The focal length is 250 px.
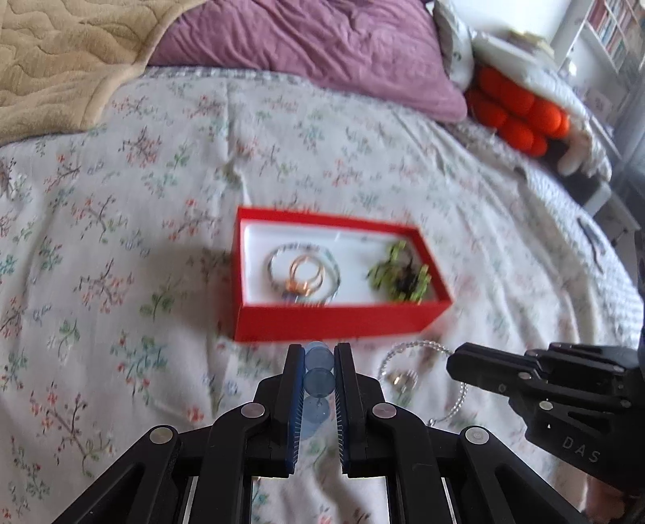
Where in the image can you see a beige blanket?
(61, 61)

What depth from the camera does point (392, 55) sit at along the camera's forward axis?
56.7 centimetres

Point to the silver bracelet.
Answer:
[420, 344]

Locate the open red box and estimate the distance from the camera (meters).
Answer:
(343,323), 0.221 meters

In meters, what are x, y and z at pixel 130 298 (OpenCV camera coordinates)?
(-0.154, 0.022, 0.200)

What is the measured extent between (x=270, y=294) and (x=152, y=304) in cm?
9.7

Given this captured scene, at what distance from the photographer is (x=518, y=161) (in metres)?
0.611

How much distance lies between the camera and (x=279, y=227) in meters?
0.248

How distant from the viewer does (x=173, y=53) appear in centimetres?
40.9

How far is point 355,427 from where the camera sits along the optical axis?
0.071 m

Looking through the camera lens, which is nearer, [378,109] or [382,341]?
[382,341]

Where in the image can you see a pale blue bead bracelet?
[319, 381]

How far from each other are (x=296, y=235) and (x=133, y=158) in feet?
0.788

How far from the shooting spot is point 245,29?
431 millimetres

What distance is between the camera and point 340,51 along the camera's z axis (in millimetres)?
522

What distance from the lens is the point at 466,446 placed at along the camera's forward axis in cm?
6.1

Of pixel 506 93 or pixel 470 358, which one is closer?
pixel 470 358

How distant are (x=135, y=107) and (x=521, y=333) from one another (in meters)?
0.607

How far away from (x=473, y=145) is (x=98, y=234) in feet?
2.513

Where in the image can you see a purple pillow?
(315, 53)

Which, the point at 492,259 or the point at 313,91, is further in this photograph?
the point at 313,91

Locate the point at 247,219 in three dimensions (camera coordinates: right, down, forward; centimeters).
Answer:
(-6.2, -4.2, 23.6)

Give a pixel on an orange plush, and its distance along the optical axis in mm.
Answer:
[520,109], 659 mm
